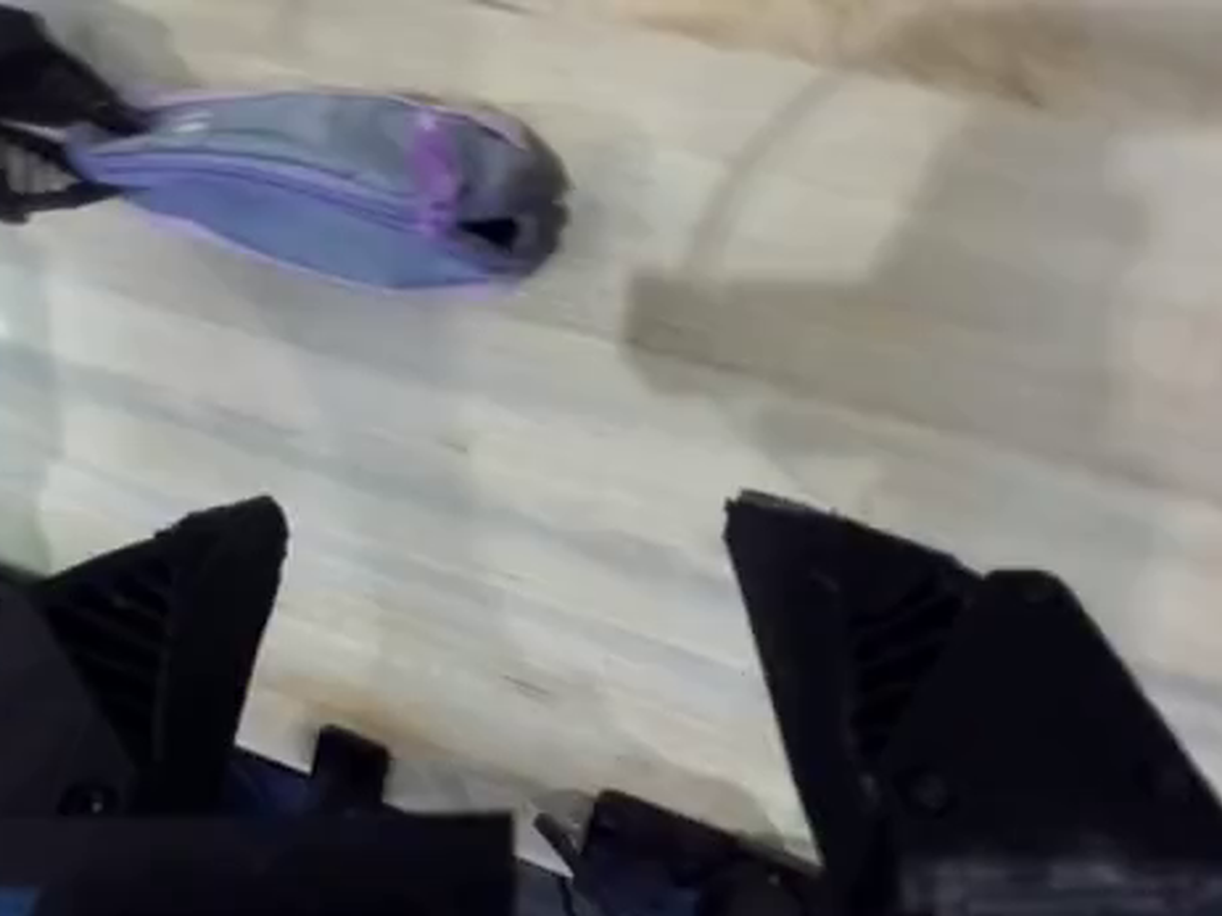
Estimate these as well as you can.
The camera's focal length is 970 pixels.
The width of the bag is 0.077 meters.
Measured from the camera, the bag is 0.378 meters away.
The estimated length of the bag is 0.202 meters.
